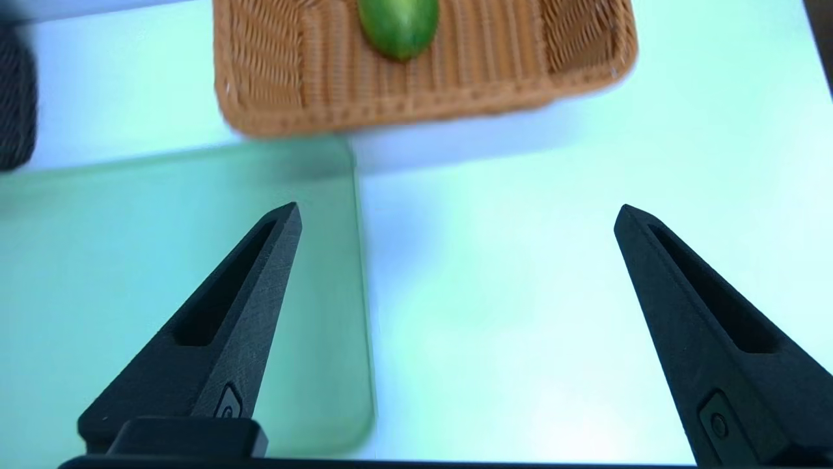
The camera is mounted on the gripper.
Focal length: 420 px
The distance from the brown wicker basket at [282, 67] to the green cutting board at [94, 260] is 24 cm.
